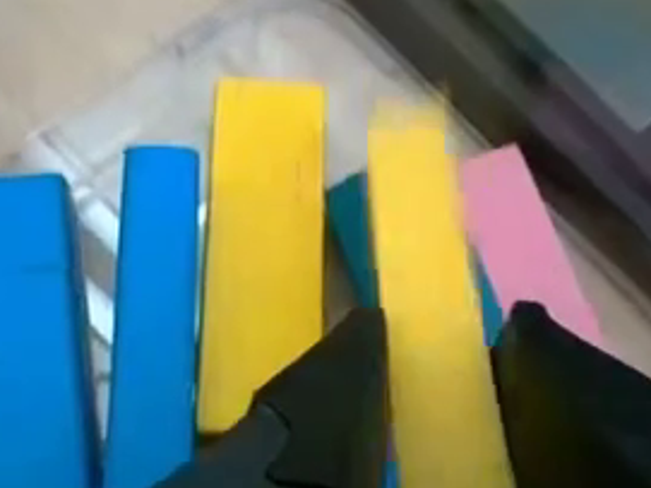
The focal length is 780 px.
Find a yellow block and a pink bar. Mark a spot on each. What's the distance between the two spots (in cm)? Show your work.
Yellow block: at (263, 282), depth: about 15.7 cm
Pink bar: at (515, 236), depth: about 17.5 cm
Difference in the image plane: about 5.5 cm
Depth difference = 17.5 - 15.7 = 1.8 cm
Distance = sqrt(difference in the image plane^2 + depth difference^2) = sqrt(5.5^2 + 1.8^2) = 5.8 cm
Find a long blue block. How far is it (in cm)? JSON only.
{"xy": [13, 282], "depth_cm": 14.9}
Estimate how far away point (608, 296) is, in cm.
19.8
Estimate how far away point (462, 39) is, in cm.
19.3
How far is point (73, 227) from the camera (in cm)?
15.8
